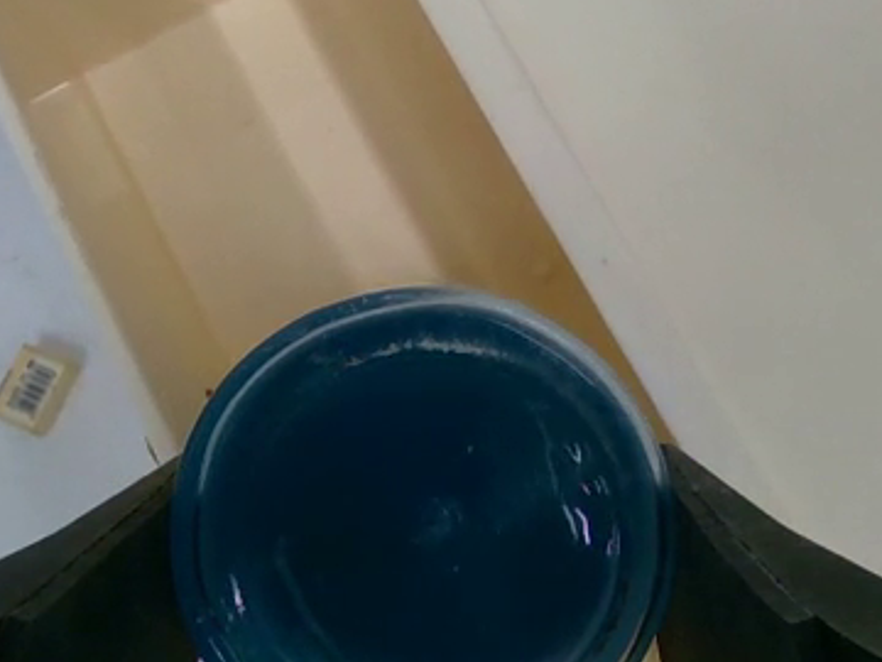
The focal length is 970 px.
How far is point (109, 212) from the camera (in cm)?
20.6
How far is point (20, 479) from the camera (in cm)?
39.6
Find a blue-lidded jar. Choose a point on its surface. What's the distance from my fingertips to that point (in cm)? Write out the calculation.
Where the fingertips would meet: at (431, 470), depth ≈ 14.9 cm
Blue-lidded jar: at (425, 545), depth ≈ 11.9 cm
Forward = object depth − fingertip depth = 11.9 − 14.9 = -3.0 cm
Right of the fingertips ≈ 0.0 cm
Down from the fingertips ≈ 0.5 cm
Distance = √(forward² + right² + down²) = √((-3.0)² + 0.0² + 0.5²) = 3.0 cm
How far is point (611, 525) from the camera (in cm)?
11.9
